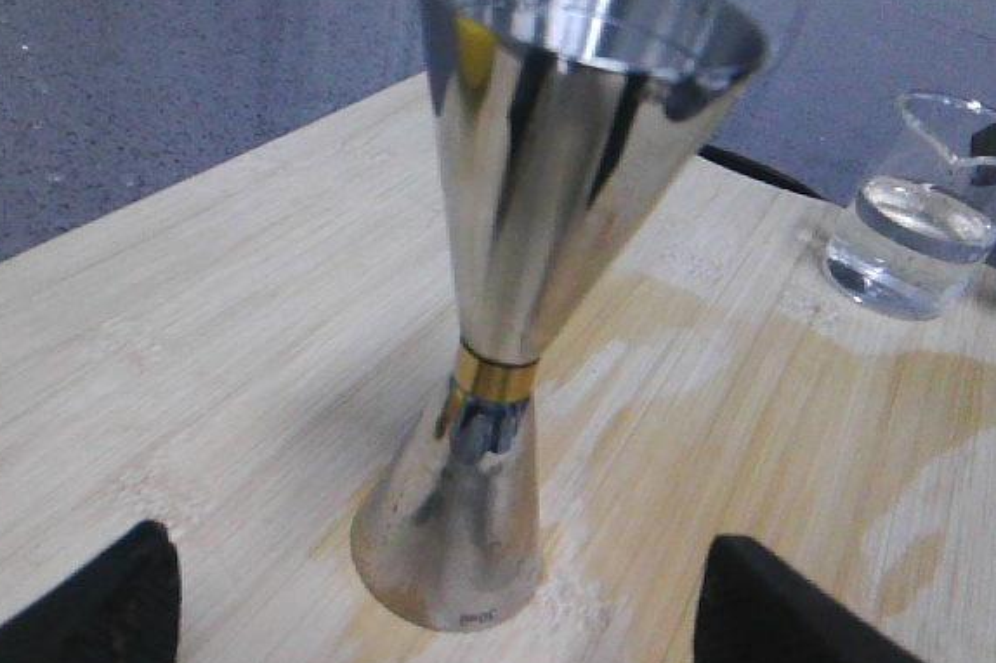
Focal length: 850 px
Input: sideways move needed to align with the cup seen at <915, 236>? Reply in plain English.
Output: Centering the tool tip on the cup seen at <915, 236> calls for a sideways translation of 152 millimetres right.
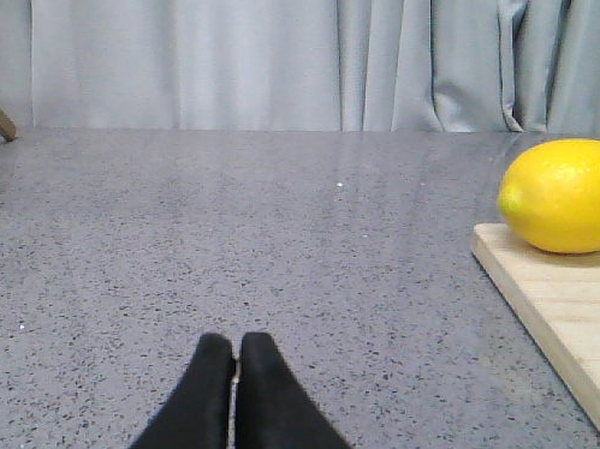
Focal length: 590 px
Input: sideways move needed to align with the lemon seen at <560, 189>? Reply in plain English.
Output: Centering the tool tip on the lemon seen at <560, 189> calls for a sideways translation of 174 millimetres right.
